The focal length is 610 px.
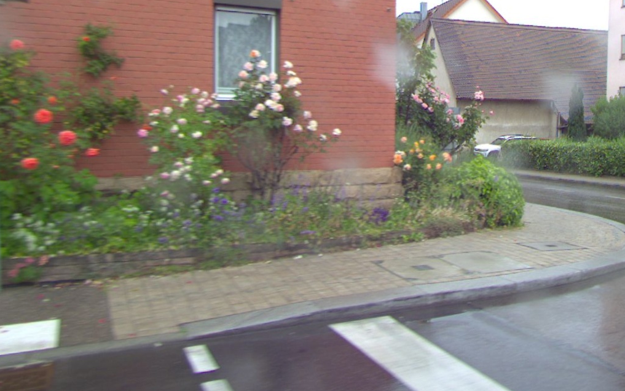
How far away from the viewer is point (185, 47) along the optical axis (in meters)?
7.93

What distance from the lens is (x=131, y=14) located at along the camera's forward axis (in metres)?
7.68

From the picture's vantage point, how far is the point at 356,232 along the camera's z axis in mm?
7275

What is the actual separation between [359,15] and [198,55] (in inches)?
91.9

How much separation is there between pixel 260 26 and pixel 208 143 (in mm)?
2049

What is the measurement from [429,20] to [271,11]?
3447 cm

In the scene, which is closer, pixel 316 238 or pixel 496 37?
pixel 316 238

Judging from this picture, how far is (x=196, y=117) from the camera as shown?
291 inches

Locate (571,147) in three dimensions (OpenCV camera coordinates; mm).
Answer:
(11372, -1992, 25202)

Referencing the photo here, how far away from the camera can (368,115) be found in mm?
8905

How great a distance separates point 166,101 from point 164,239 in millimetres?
2025

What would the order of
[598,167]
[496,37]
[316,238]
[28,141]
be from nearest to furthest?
[28,141] < [316,238] < [598,167] < [496,37]

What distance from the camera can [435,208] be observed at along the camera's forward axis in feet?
27.4

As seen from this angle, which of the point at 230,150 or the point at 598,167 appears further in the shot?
the point at 598,167

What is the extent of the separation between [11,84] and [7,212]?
138cm

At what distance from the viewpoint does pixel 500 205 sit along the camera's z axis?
29.5 feet

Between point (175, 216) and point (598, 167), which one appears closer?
point (175, 216)

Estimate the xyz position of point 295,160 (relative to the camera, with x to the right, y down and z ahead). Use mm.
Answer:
(-213, -472, 8598)

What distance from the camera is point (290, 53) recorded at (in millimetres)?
8427

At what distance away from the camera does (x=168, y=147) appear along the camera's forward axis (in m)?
7.14

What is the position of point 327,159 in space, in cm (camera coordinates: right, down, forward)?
(23, -50, 880)

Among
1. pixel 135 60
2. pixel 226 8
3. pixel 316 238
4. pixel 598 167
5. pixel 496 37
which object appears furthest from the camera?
pixel 496 37

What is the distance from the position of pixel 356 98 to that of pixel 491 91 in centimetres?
3094
